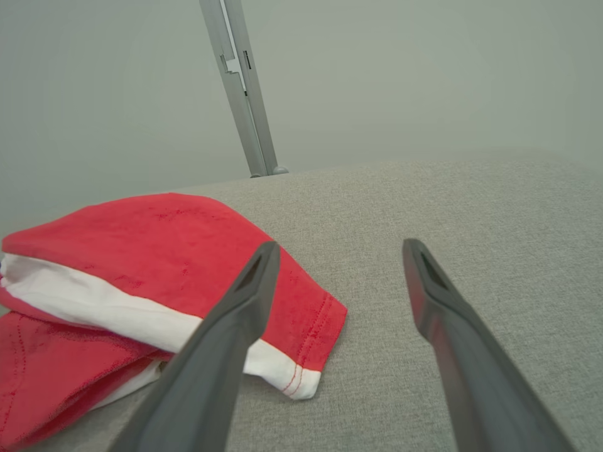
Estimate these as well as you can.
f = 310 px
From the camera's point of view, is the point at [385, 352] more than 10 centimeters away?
Yes
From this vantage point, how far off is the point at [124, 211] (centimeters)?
25.5
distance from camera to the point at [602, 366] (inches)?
6.3
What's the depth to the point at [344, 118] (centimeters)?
70.6
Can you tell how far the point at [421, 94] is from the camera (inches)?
26.3
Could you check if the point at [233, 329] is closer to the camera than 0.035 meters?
No
